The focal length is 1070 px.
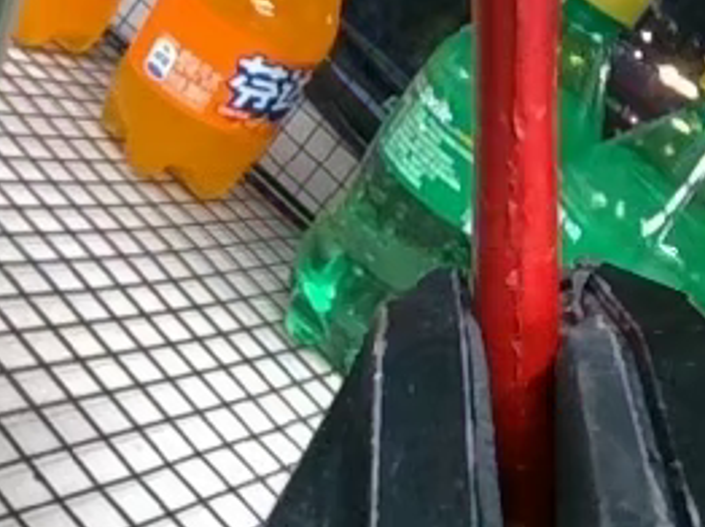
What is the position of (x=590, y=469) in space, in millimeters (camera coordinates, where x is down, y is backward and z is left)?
(13, -69, -16)

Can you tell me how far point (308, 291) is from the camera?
36.2cm

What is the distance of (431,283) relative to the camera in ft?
0.29

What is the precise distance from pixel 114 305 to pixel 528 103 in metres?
0.26

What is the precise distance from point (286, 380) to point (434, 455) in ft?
0.92

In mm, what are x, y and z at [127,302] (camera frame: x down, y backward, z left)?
(11, -325, 67)

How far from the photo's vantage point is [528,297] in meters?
0.08

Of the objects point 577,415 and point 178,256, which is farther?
point 178,256

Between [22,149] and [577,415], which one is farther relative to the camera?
[22,149]

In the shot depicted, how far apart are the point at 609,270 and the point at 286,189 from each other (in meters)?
0.38

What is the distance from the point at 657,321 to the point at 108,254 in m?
0.28

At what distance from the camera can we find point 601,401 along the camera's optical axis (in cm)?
7.4

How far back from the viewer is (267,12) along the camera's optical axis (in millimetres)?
366

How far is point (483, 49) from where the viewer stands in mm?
79

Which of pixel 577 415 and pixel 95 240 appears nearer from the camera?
pixel 577 415

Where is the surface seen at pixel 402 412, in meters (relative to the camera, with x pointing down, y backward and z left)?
(0.010, -0.073, -0.004)

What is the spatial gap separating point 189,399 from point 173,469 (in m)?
0.04

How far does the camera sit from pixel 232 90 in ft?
1.23

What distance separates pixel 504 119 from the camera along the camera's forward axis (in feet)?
0.26

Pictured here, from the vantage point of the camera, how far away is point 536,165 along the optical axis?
0.258 feet

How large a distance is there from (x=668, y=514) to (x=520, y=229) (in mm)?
24
